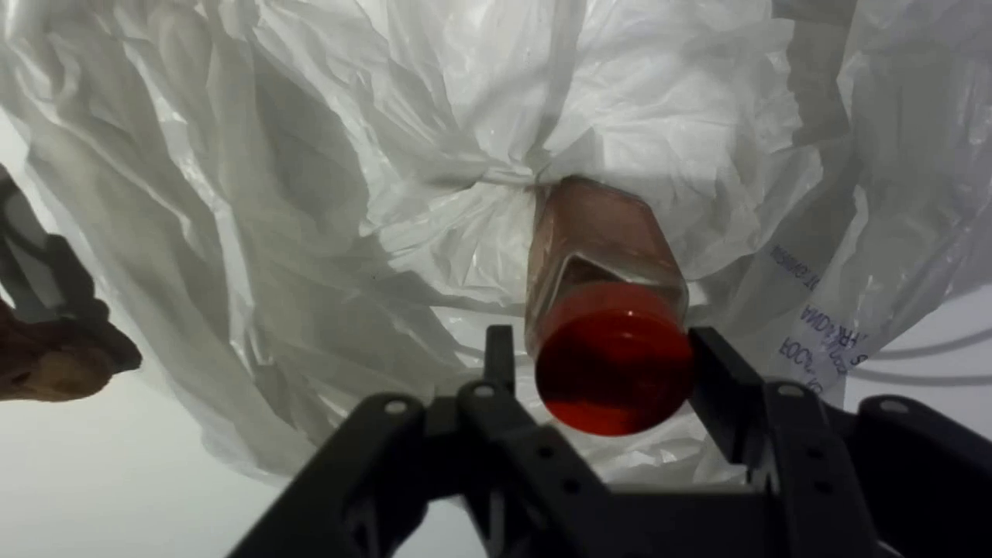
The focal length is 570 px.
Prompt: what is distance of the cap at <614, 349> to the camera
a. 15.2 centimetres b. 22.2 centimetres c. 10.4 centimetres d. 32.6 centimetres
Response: a

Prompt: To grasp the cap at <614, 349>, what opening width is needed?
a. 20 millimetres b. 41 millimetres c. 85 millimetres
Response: b

